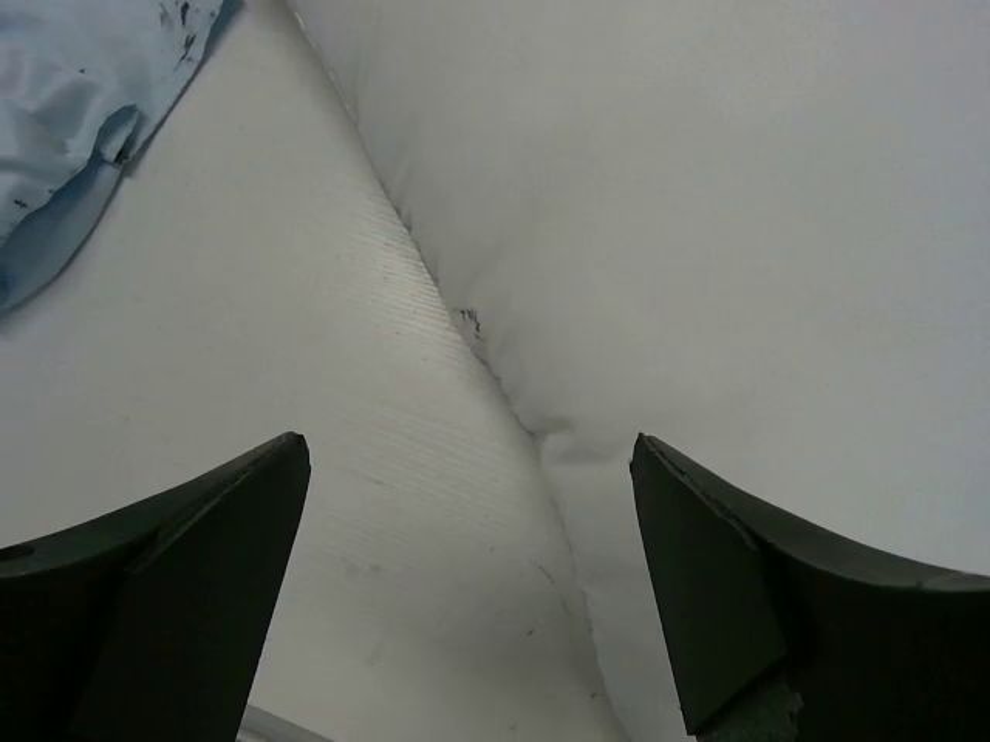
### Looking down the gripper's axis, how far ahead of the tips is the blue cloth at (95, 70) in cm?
31.0cm forward.

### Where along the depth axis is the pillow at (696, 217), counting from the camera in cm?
Somewhere near 19.6cm.

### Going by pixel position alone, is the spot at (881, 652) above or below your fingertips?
In the picture, the spot at (881, 652) is below the fingertips.

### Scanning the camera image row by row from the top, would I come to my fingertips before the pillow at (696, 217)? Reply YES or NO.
NO.

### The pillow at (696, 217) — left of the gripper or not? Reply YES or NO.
NO

